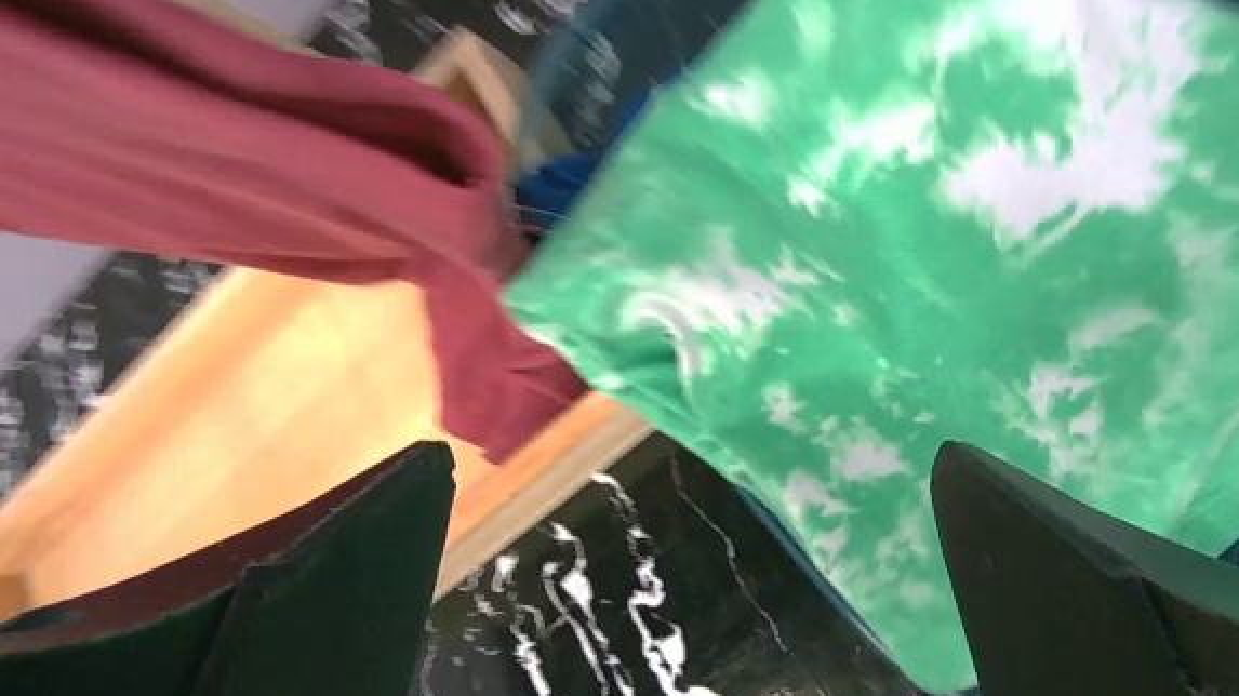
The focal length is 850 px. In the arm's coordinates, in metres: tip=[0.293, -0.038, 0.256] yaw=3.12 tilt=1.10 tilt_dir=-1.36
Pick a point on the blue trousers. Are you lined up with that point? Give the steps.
Blue trousers: at (567, 178)
Going straight down, the gripper lands at: (882, 480)
Error right in the image: about -0.117 m
Error up in the image: about 0.121 m
Image right, in the arm's axes = (cos(yaw), sin(yaw)) = (cos(3.12), sin(3.12)) = (-1.000, 0.022)
Image up, in the arm's axes = (-sin(yaw), cos(yaw)) = (-0.022, -1.000)
Move = error right * image right + error up * image up = -0.117 * (-1.000, 0.022) + 0.121 * (-0.022, -1.000) = (0.114, -0.124) m
Target = tip + move = (0.293, -0.038) + (0.114, -0.124) = (0.407, -0.162) m
Length of the move = sqrt(0.114^2 + (-0.124)^2) = 0.168 m
Lined up (within 0.02 m)? 0.168 >= 0.02, so no
